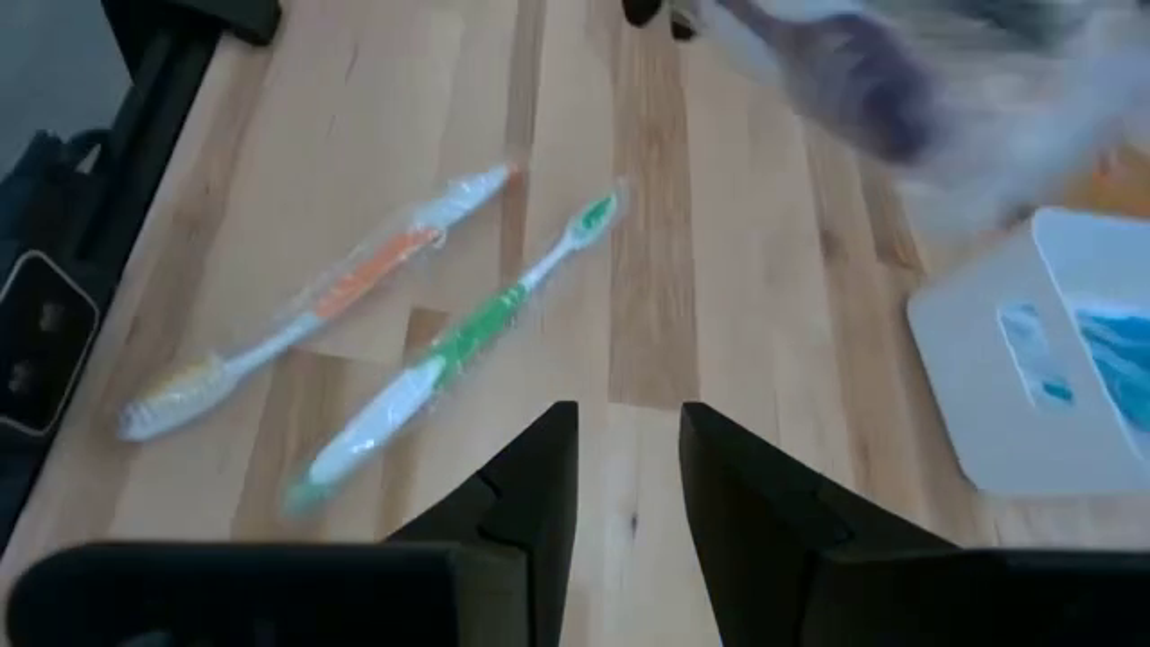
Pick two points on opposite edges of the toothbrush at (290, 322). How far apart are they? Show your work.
Real size ≈ 18.8 cm
Edge pixels: (123, 437), (518, 168)
Apparent size = √((518 − 123)² + (437 − 168)²) = 478 px
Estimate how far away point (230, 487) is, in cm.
19.1
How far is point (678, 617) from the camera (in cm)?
22.9
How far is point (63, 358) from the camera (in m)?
0.17
